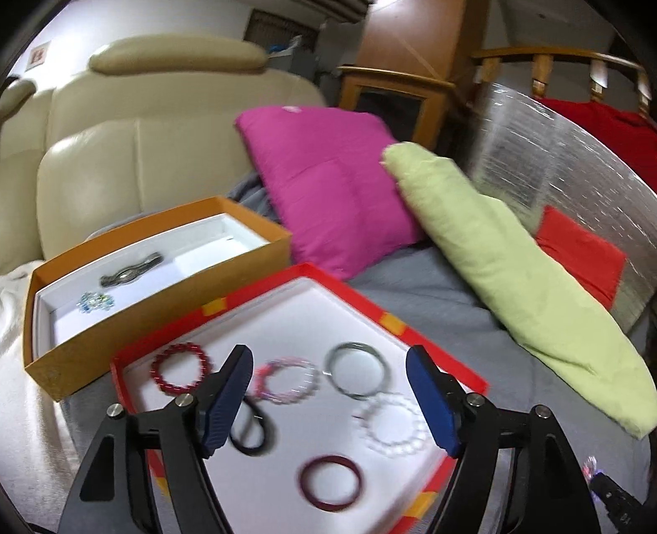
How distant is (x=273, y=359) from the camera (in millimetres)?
234

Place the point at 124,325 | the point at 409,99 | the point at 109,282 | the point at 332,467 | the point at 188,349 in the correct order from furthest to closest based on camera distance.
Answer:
1. the point at 409,99
2. the point at 109,282
3. the point at 188,349
4. the point at 124,325
5. the point at 332,467

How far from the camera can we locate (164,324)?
22.2 cm

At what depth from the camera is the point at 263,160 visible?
15.74 inches

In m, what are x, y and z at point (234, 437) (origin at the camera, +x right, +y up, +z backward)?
(-0.076, -0.134, -0.161)

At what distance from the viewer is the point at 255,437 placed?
6.50 inches

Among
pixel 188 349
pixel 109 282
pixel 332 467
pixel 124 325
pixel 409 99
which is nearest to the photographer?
pixel 332 467

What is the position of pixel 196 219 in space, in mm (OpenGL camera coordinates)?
(-224, 84, -393)

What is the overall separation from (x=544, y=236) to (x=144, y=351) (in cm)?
105.9

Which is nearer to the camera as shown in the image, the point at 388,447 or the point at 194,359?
the point at 388,447

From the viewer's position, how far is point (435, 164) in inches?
15.04

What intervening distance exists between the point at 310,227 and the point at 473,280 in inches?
10.52

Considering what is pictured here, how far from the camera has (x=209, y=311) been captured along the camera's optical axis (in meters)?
0.247

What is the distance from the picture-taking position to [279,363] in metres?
0.229

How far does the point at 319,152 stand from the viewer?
0.397 meters

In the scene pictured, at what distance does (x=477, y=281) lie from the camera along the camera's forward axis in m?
0.355

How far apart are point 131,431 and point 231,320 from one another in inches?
8.64

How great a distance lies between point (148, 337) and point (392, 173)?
424 millimetres

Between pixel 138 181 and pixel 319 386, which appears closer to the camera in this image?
pixel 319 386

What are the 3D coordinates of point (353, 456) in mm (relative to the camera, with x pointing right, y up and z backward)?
(20, -149, -162)

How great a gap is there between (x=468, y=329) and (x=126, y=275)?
1.641 feet

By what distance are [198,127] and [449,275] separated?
567 millimetres

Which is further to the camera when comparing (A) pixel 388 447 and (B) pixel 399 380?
(B) pixel 399 380
